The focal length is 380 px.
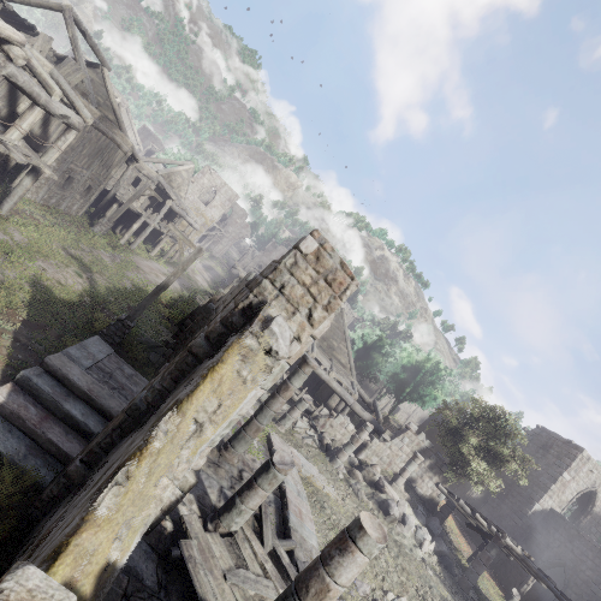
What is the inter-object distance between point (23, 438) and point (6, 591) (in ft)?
23.0

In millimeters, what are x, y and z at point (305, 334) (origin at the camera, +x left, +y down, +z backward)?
(-98, 602, -6854)

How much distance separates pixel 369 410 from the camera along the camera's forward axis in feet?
91.3

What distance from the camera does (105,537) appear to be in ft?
14.1

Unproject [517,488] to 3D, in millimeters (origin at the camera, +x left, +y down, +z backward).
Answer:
(-16004, 13842, -28568)

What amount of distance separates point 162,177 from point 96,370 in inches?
1059

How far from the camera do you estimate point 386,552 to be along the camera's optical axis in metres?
15.9

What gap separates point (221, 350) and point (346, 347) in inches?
860

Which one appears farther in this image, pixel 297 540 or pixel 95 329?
pixel 95 329

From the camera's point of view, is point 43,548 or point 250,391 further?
point 250,391

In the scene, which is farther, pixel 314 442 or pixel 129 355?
pixel 314 442

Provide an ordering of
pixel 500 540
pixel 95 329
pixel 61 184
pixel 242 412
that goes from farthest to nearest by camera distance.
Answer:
pixel 61 184 > pixel 500 540 > pixel 95 329 > pixel 242 412

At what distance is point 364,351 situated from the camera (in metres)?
39.0

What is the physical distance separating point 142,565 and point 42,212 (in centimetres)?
1932

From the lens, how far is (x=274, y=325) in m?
5.87

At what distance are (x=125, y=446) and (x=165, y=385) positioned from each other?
114 centimetres

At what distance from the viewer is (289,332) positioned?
617 cm

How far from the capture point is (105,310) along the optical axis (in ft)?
52.3

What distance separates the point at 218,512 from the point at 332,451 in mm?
12857

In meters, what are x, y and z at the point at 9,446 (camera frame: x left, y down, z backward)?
(5.46, 2.73, -7.39)

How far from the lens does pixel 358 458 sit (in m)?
23.0

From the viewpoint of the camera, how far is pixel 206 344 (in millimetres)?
6577

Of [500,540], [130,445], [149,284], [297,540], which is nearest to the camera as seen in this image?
[130,445]
